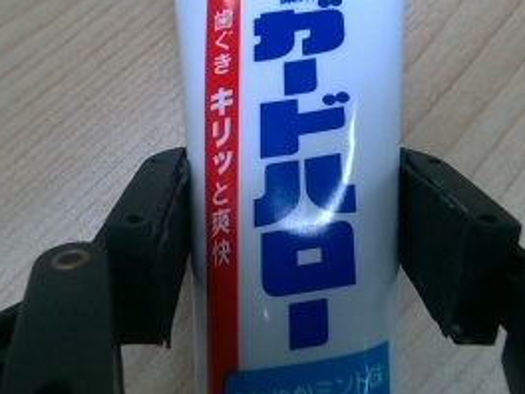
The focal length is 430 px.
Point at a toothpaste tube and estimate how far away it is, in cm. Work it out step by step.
Position in the image: (289, 0)
Edge pixels: (191, 167), (396, 162)
Apparent span = √((396 − 191)² + (167 − 162)²) = 205 px
True span ≈ 3.9 cm
Distance = focal length × true span / apparent span = 430 × 3.9 / 205 = 8.2 cm
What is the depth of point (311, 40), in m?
0.08
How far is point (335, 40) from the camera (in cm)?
8.1
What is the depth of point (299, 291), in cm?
7.6
